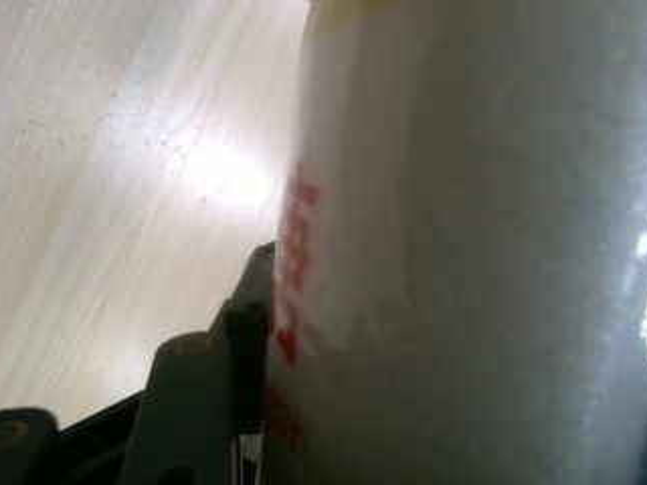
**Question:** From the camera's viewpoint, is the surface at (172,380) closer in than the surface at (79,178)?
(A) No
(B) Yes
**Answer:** (B) Yes

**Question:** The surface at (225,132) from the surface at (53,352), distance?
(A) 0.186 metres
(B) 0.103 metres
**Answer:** (A) 0.186 metres

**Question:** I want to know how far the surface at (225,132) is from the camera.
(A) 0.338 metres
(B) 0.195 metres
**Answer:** (A) 0.338 metres

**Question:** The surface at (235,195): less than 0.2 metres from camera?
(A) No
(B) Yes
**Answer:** (A) No

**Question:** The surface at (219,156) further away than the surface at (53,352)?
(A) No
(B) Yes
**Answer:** (B) Yes

